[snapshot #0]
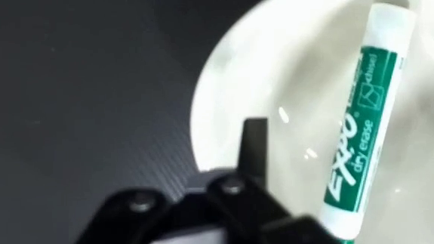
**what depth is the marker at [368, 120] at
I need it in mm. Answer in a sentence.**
The marker at [368, 120] sits 190 mm from the camera.

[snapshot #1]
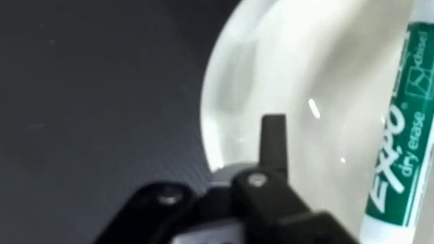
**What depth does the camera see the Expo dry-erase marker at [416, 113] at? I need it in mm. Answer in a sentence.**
The depth of the Expo dry-erase marker at [416, 113] is 160 mm.

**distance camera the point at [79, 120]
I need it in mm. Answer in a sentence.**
Seen from the camera, the point at [79, 120] lies at a depth of 250 mm.

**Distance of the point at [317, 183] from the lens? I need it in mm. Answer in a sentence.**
The distance between the lens and the point at [317, 183] is 199 mm.

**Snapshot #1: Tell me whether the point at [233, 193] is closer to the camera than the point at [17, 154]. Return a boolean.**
true

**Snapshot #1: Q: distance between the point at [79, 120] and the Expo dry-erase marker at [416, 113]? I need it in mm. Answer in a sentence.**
The distance of the point at [79, 120] from the Expo dry-erase marker at [416, 113] is about 149 mm.

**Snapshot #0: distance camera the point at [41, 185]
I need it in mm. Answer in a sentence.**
Looking through the camera, the point at [41, 185] is about 313 mm away.

